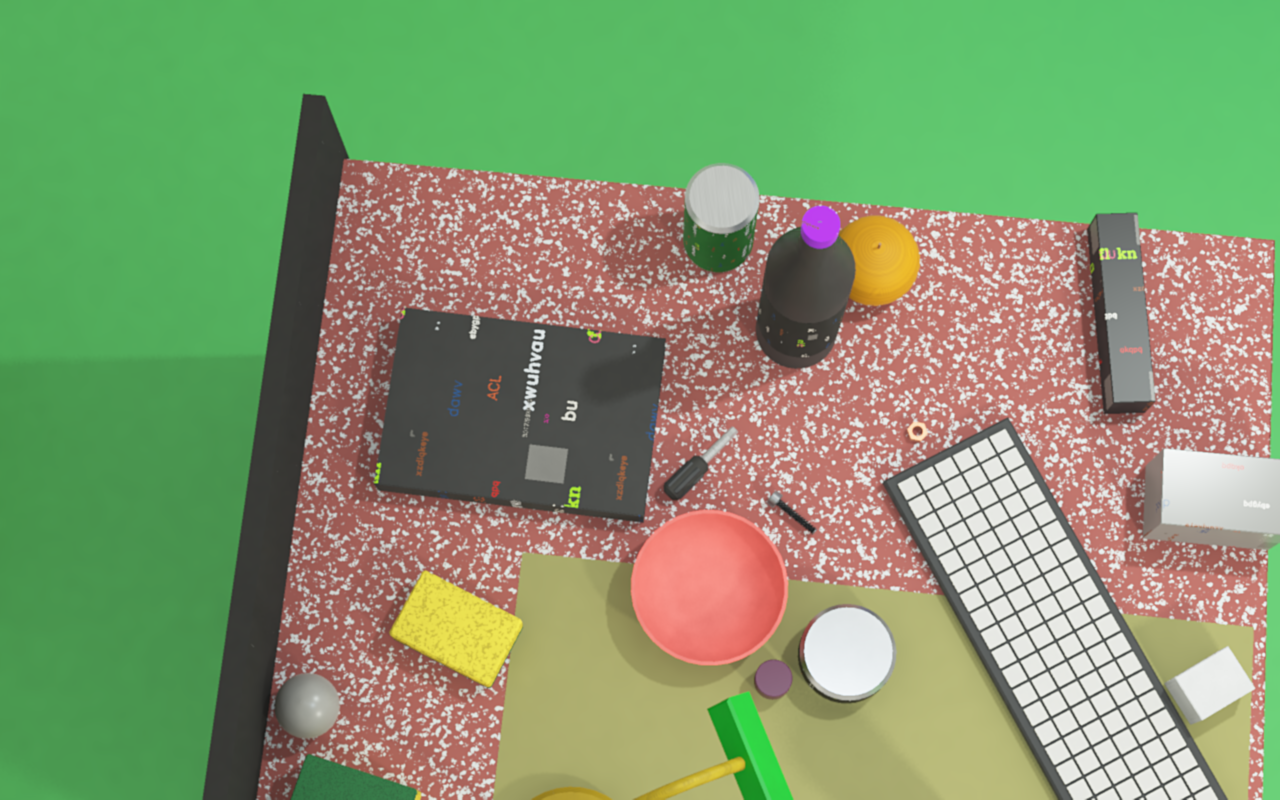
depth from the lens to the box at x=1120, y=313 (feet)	6.4
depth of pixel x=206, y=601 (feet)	8.7
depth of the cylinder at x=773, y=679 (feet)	6.2
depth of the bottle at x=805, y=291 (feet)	5.8
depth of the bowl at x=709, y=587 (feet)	6.3
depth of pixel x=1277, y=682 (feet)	8.6
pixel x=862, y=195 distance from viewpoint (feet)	9.1
